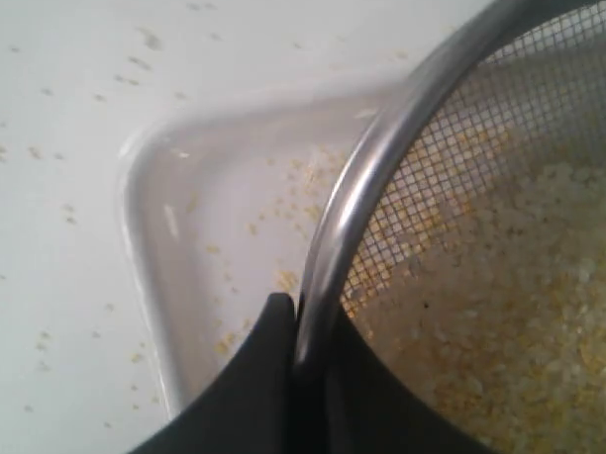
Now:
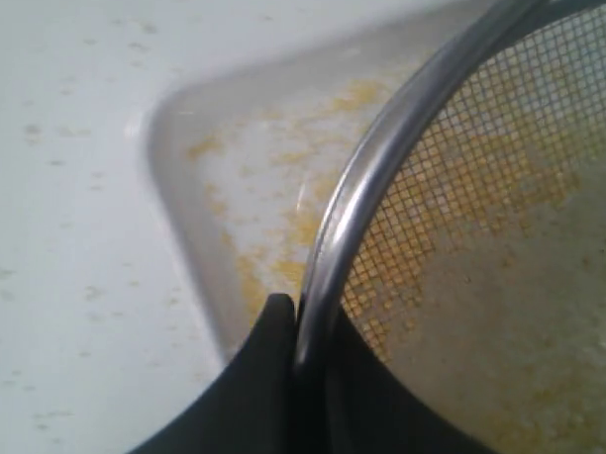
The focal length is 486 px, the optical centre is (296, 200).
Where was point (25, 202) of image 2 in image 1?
out of view
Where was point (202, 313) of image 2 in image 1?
[170, 381]
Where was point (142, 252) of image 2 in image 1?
[109, 300]
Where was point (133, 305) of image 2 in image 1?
[91, 357]
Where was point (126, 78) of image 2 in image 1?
[118, 98]
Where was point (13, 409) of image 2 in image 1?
out of view
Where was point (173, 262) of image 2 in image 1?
[145, 316]
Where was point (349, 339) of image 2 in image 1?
on the gripper
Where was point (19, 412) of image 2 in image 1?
out of view
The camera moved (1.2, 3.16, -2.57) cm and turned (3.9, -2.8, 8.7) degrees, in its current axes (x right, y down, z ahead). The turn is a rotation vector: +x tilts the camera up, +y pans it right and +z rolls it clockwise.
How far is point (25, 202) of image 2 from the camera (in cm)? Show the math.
Same point in image 1: out of view, so can't triangulate
Depth by eye ≈ 18.0 cm
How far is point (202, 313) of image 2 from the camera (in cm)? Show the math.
Same point in image 1: (170, 381)
Lens distortion: small
Corrected for the turn = (170, 381) rotated by (-3.9, 2.8, -8.7) degrees = (223, 433)
Shift in y = 433 − 313 = 120 px
Pixels from centre = 433 − 200 = 233 px
Depth = (focal length × move down − pixels from centre × move ahead) ÷ shift = (486 × 3.16 − 233 × (-2.57)) ÷ 120 = (1535.76 − (-598.81)) ÷ 120 = 2134.57 ÷ 120 = 17.8 cm
